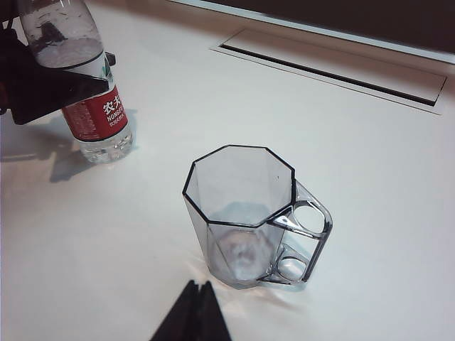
For the fingertips to be even with the bottle, the arm must advance 9.8 in.
The mug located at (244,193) is at a depth of 11.1 in.
In the wrist view, the vertical jog that puts the tool tip in line with the bottle is 1.4 in up.
The mug lies to the gripper's right.
Measured sideways from the fingers, the position of the bottle is 5.9 in left.
